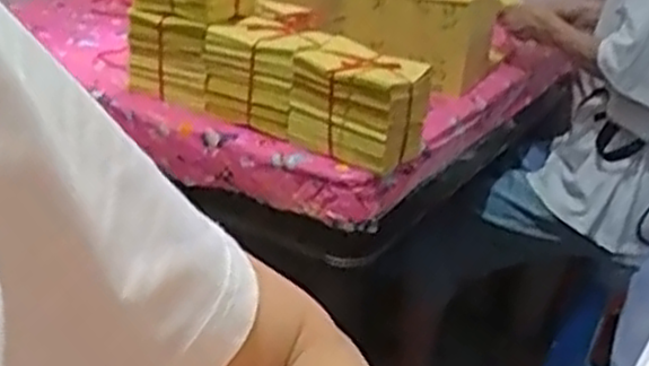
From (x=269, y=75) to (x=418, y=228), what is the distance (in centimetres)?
79.4

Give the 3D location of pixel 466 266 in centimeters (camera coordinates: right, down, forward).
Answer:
(30.7, 17.9, 187.5)

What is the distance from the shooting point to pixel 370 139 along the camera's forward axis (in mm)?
1199

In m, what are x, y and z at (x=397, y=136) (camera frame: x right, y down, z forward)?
(0.101, -0.065, 1.207)

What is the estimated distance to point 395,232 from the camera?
2.04 m

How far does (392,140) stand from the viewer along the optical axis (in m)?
1.21

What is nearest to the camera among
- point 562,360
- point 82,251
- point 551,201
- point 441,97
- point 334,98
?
point 82,251

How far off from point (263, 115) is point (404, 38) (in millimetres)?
370

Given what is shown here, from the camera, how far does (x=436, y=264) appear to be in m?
2.00

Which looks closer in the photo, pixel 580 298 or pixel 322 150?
pixel 322 150

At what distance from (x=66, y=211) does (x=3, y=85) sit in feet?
0.12

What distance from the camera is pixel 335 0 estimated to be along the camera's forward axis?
1533mm

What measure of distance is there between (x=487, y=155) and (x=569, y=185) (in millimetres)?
165

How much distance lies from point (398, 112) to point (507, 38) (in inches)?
26.54

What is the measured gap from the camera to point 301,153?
1.25m

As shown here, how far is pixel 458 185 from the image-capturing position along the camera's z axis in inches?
69.71

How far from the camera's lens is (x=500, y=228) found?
172.9 cm

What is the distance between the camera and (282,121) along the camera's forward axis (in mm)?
1269

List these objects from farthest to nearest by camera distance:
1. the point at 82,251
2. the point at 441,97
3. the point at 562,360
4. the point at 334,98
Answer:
the point at 562,360
the point at 441,97
the point at 334,98
the point at 82,251

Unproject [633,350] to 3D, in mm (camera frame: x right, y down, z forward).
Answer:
(564, 306, 1585)

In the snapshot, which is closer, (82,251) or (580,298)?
(82,251)

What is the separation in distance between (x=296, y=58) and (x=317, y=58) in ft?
0.14

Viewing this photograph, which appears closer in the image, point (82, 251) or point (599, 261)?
point (82, 251)
